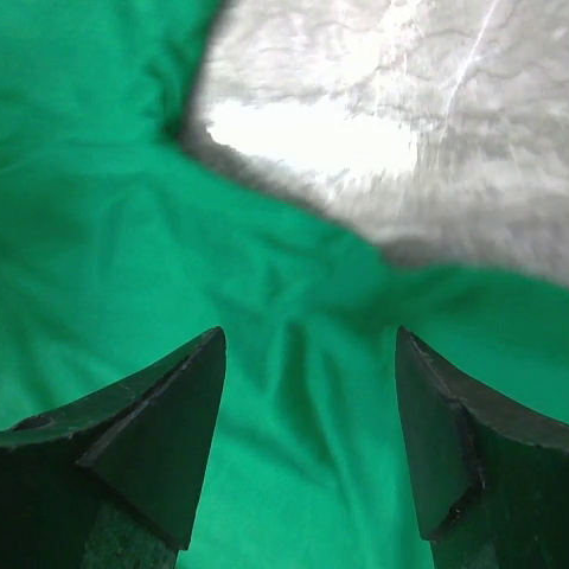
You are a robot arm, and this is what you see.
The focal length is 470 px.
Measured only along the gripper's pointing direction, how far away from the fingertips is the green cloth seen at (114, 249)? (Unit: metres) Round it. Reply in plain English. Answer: The along-axis distance from the fingertips to the green cloth seen at (114, 249) works out to 0.06 m.
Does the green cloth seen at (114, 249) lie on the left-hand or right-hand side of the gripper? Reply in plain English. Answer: Aligning the TCP with the green cloth seen at (114, 249) requires a shift to the left.
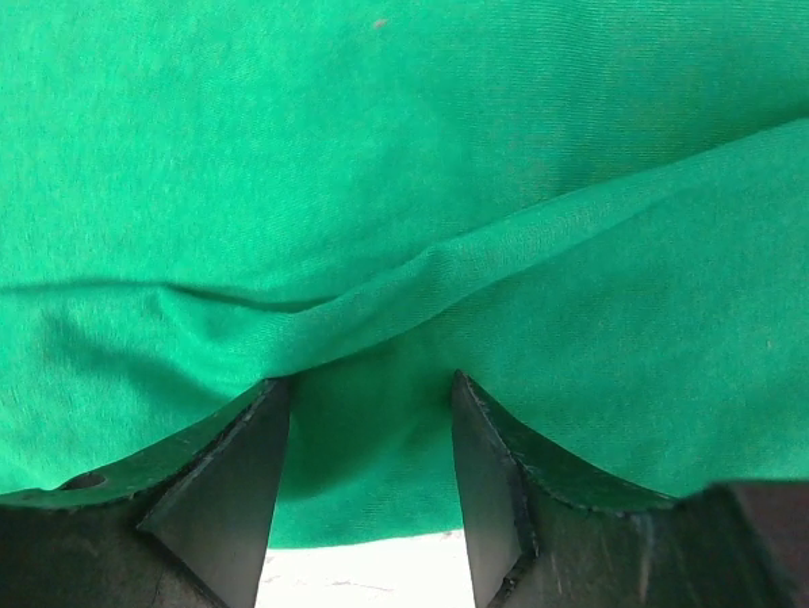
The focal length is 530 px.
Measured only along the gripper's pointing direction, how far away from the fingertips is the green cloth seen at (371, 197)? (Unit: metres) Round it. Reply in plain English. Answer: The along-axis distance from the fingertips to the green cloth seen at (371, 197) works out to 0.02 m.
